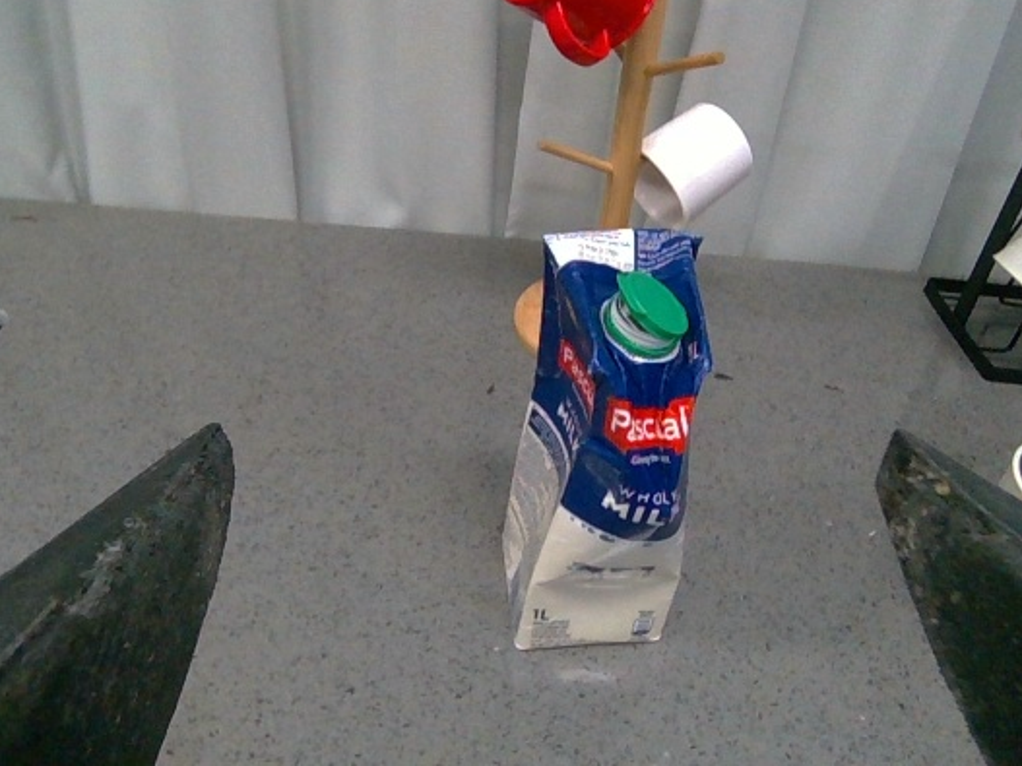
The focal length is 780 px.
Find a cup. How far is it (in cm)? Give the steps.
Pixel: (697, 156)
Edge pixels: (638, 202), (737, 124)
Span in the image = sqrt((737 - 638)^2 + (202 - 124)^2) = 126 px
Physical span ≈ 8.8 cm
Distance from the camera = focal length * physical span / span in the image = 780 * 8.8 / 126 = 54.5 cm
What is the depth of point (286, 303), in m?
0.620
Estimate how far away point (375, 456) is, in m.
0.483
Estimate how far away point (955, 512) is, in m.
0.085
